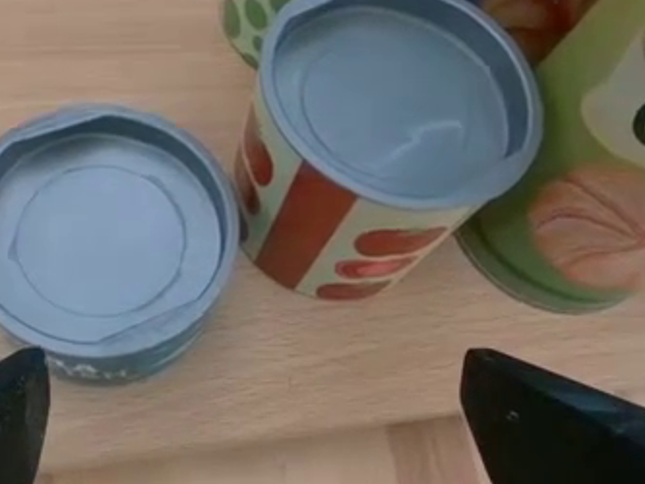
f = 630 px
How much distance lies between pixel (398, 76) and pixel (111, 126), point to point? In centimeters, please. 7.1 cm.
Guess how far pixel (543, 465) is from the lens. In centimeters, please. 9.2 cm.
dist pixel (469, 80) to pixel (256, 237)? In centimeters, please. 6.5 cm.
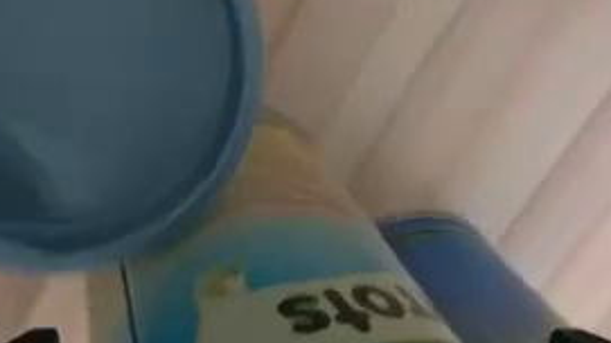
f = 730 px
How much distance lies between pixel (37, 341) and pixel (332, 231), point to point? In centimeters, please. 6.2 cm.
Guess how far pixel (48, 28) is from the lens. In centimeters, please. 10.9 cm.
dist pixel (242, 330) to pixel (375, 46)? In centimeters, please. 8.7 cm.
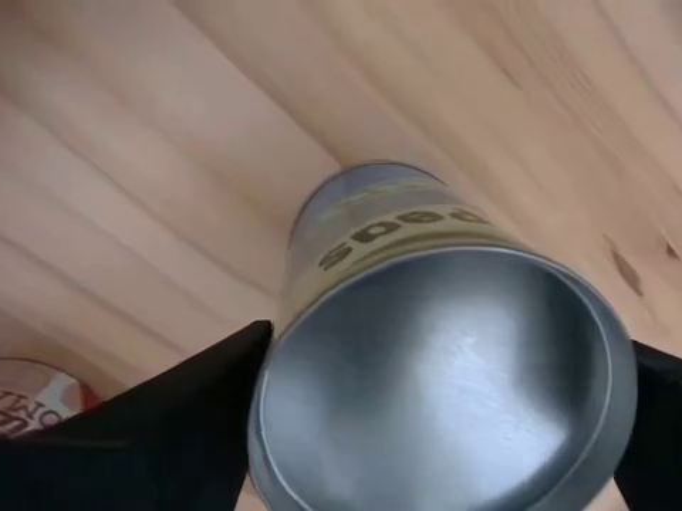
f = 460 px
How much distance lies between pixel (201, 273) and pixel (50, 335), point to point? In centimeters, please. 5.8 cm.
Guess how far pixel (311, 141) is from the lens. In centimeters, please. 15.2 cm.
dist pixel (311, 141) to pixel (118, 188)? In centimeters, please. 6.4 cm.
